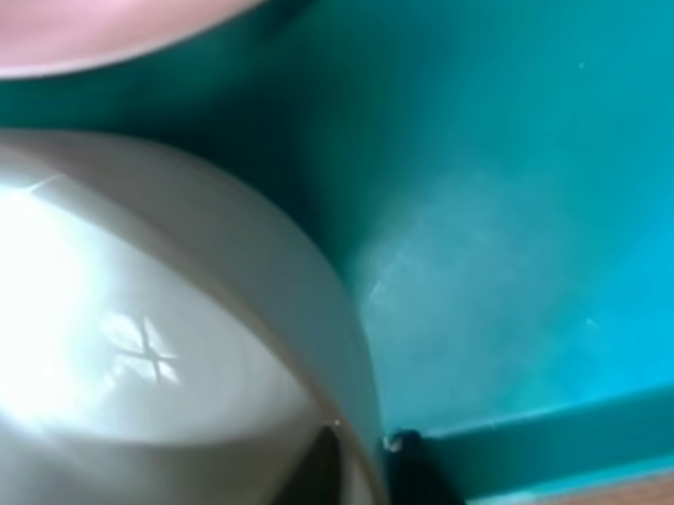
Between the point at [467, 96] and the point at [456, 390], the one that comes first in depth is the point at [467, 96].
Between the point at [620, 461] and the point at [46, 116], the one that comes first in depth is the point at [46, 116].
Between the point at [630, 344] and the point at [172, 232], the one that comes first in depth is the point at [172, 232].
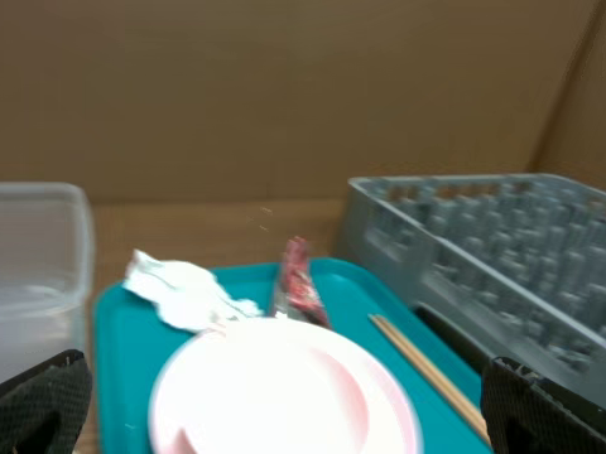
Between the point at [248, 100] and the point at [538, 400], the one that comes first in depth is the point at [538, 400].
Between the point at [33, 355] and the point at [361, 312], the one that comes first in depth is the point at [33, 355].
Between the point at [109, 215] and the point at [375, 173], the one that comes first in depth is the point at [109, 215].
